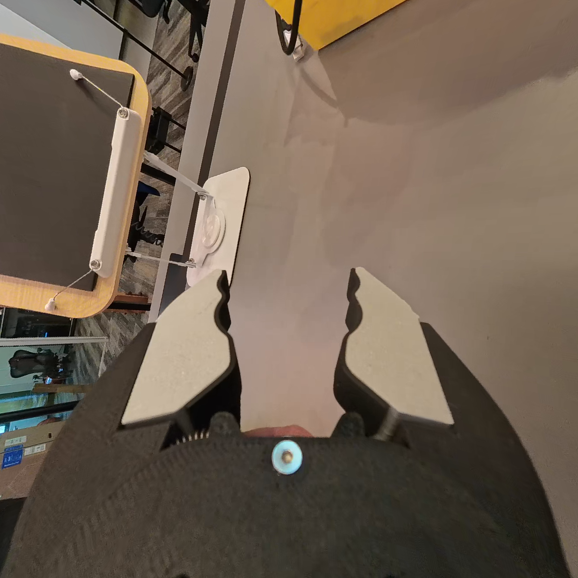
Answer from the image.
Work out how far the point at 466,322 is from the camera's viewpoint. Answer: 0.19 m
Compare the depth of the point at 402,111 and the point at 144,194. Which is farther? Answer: the point at 144,194
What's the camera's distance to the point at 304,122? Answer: 0.34 m
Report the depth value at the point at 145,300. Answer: 2.62 m
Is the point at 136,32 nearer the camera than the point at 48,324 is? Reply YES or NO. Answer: YES
